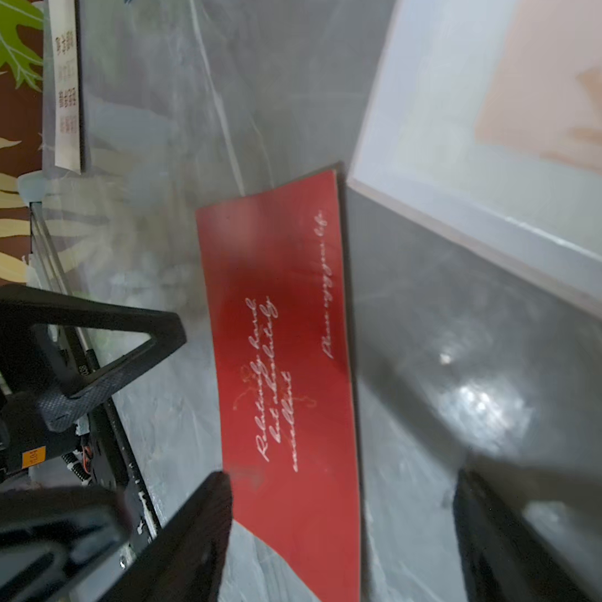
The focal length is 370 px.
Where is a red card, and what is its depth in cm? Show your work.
Position in the image: (269, 237)
Edge pixels: (266, 192), (293, 570)
Apparent size = sqrt((293 - 266)^2 + (570 - 192)^2) = 379 px
Actual size ≈ 14.5 cm
Distance from the camera = focal length * actual size / apparent size = 370 * 14.5 / 379 = 14.2 cm
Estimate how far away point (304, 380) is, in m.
0.140
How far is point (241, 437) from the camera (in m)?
0.175
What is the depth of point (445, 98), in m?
0.091
